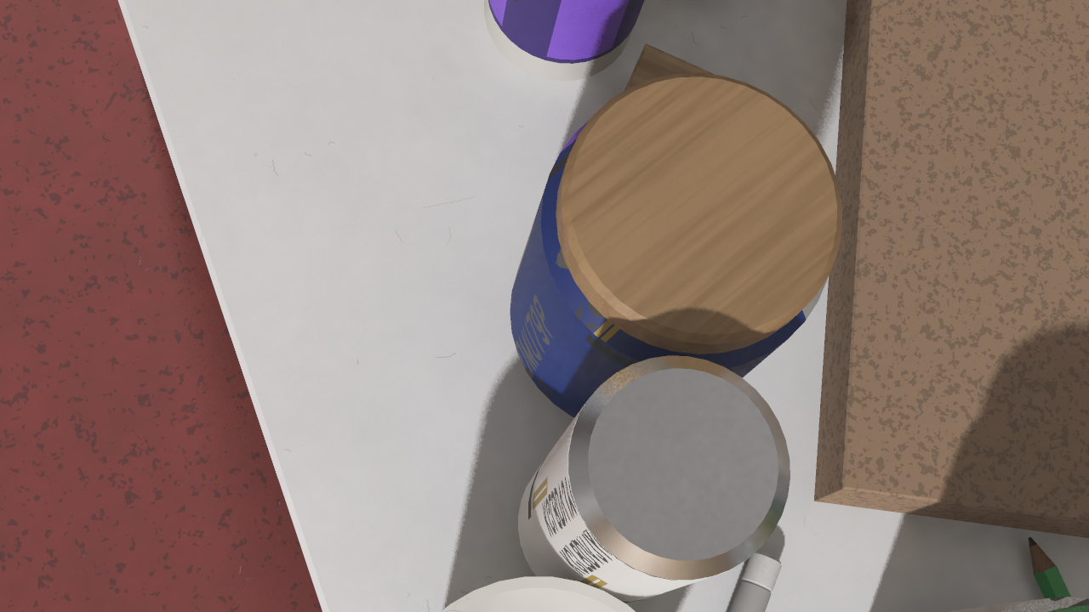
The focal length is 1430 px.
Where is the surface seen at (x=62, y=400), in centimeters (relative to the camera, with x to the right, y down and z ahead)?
(-35.6, 7.0, 105.4)

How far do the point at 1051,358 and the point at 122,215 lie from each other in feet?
2.643

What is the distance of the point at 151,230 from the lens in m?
1.095

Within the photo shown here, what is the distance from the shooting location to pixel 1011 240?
1.535 feet

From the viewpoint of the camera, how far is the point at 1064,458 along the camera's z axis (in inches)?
17.74

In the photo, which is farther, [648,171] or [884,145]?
[884,145]

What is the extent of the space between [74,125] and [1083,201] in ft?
2.765

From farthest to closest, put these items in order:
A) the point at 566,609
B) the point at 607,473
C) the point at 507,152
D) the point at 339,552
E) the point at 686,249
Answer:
the point at 507,152, the point at 339,552, the point at 566,609, the point at 686,249, the point at 607,473

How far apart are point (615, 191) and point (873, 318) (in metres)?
0.132

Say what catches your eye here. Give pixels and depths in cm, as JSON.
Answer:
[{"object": "jar", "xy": [675, 236], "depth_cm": 36.1}]

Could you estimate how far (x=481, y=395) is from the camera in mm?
467

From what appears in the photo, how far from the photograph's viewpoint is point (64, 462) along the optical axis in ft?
3.421

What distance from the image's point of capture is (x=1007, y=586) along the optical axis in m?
0.470

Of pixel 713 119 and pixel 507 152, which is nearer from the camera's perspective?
pixel 713 119

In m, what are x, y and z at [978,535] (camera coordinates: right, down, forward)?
(0.144, 0.076, 0.473)

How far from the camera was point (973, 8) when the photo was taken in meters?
0.489

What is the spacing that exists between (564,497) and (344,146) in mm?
187

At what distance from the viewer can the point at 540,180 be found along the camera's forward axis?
48.8cm
